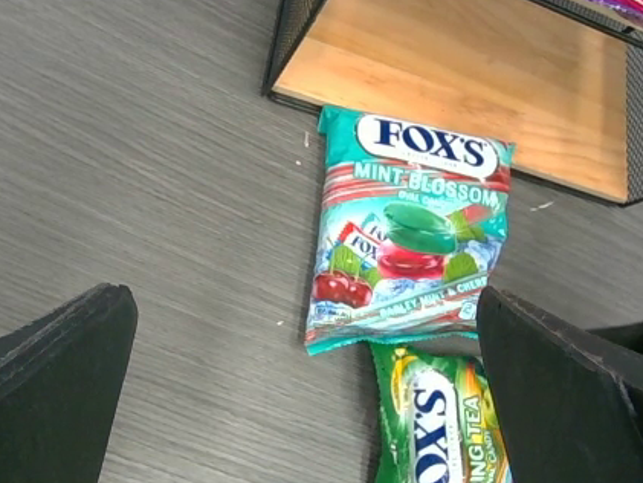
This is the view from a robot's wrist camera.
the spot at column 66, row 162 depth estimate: 32.7 centimetres.
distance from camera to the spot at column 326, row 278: 34.5 centimetres.
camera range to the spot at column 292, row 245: 36.4 centimetres.
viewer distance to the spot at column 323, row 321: 34.0 centimetres.
